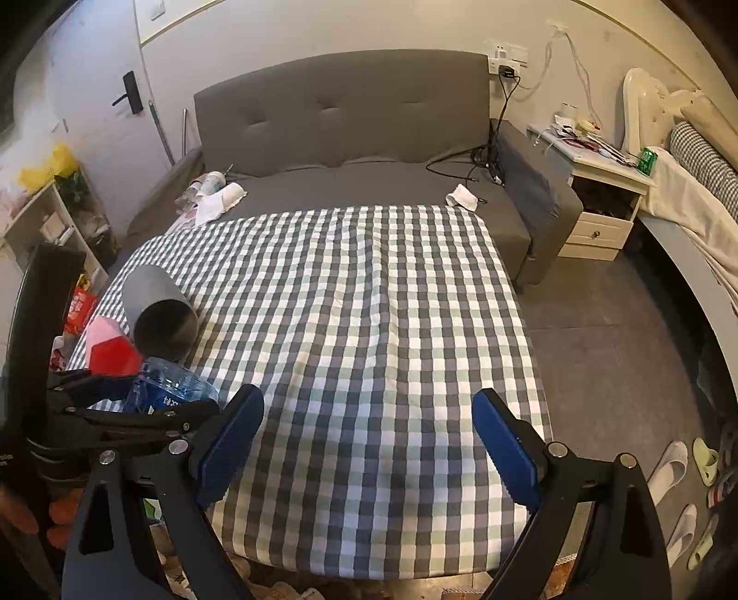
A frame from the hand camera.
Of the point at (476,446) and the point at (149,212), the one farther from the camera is the point at (149,212).
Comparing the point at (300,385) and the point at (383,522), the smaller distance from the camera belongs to the point at (383,522).
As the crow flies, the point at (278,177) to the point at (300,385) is 38.5in.
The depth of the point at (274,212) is 31.4in.
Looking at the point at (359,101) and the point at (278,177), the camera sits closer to the point at (359,101).
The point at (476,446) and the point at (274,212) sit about 32.3in from each other.
